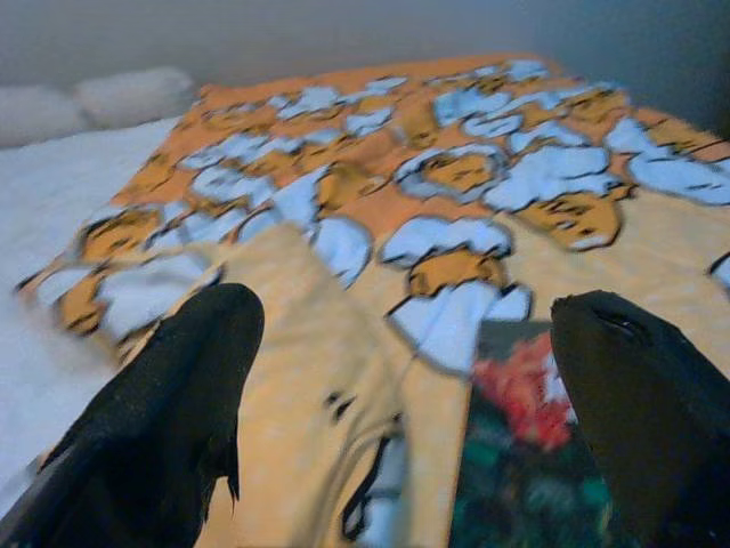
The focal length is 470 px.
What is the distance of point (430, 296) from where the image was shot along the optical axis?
0.440 metres

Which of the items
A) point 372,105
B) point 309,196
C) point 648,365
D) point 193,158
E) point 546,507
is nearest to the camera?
point 648,365

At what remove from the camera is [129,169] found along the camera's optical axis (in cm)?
89.0

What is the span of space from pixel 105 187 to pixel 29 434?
0.560 meters

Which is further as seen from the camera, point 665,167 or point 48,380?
point 665,167

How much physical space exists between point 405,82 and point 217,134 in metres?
0.448

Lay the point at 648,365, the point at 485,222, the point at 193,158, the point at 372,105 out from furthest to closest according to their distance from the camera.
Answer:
the point at 372,105, the point at 193,158, the point at 485,222, the point at 648,365

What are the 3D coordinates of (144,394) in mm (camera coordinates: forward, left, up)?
(62, 29, -15)

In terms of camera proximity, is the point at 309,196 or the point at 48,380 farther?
the point at 309,196

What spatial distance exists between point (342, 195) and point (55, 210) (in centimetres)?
50.3

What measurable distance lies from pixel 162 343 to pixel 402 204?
0.541m

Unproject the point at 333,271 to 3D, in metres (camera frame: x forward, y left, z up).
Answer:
(0.493, 0.036, 0.009)

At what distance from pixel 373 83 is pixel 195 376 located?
1156 mm

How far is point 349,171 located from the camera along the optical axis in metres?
0.679

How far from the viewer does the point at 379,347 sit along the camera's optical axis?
38.5 centimetres

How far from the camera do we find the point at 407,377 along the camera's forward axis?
0.368m

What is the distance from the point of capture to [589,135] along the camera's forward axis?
700 millimetres

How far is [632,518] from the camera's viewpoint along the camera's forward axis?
0.074 metres

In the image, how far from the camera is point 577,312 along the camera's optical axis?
9.2 cm

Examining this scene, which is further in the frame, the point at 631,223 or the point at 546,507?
the point at 631,223

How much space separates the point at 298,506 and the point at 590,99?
83.6 centimetres

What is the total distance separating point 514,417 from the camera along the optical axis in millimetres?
325

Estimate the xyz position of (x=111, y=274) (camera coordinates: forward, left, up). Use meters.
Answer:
(0.448, 0.244, 0.005)
